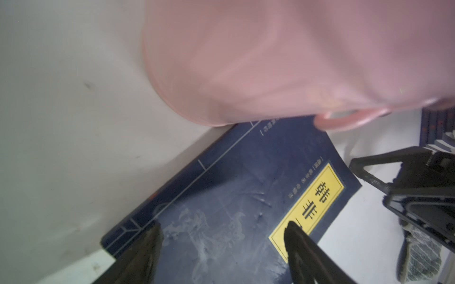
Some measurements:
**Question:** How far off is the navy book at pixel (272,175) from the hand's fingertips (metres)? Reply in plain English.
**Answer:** Measured at the fingertips, my distance to the navy book at pixel (272,175) is 0.061 m.

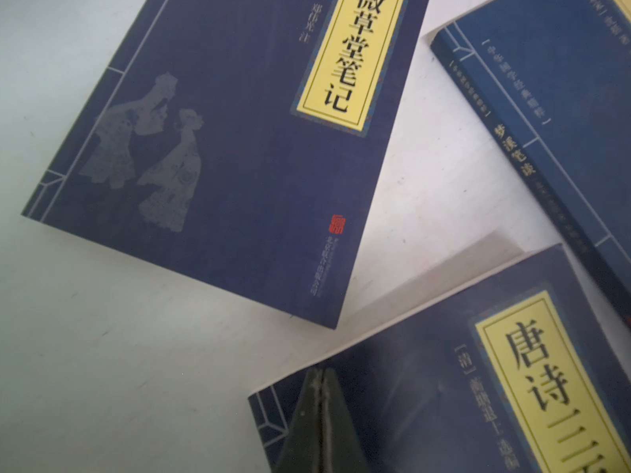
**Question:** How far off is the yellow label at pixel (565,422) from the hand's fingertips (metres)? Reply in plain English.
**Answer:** Measured at the fingertips, my distance to the yellow label at pixel (565,422) is 0.084 m.

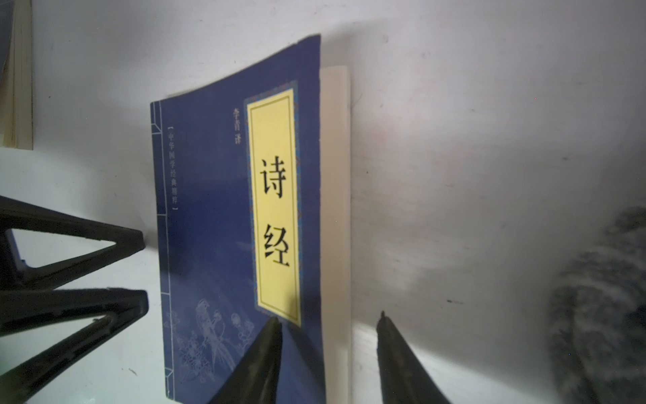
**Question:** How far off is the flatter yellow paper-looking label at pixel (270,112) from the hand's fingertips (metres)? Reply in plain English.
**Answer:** Measured at the fingertips, my distance to the flatter yellow paper-looking label at pixel (270,112) is 0.087 m.

